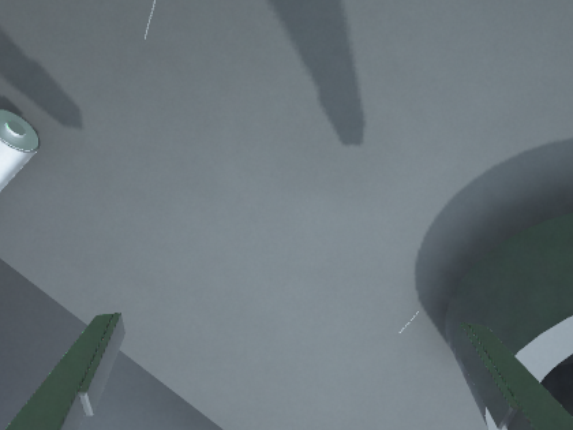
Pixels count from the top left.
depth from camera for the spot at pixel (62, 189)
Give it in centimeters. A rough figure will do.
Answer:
I'd say 17 cm.
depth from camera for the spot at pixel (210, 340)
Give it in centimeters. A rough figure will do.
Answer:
I'd say 21 cm.
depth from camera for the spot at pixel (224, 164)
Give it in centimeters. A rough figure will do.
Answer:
I'd say 17 cm.
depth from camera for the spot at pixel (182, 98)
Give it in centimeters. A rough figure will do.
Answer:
I'd say 15 cm.
